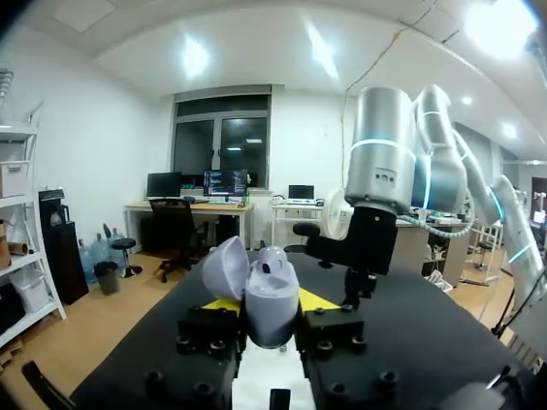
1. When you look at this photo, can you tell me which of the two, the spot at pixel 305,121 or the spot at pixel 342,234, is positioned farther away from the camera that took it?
The spot at pixel 305,121.
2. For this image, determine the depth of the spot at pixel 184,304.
1.2 ft.
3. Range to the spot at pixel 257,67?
7.2 ft.
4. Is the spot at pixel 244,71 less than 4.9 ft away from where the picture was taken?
No.
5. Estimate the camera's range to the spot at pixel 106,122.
5.6 ft.
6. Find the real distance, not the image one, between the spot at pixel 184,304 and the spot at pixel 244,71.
9.2 ft.
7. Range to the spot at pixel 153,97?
8.3 ft.
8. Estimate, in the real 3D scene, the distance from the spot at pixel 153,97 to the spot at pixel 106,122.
3.6 ft.
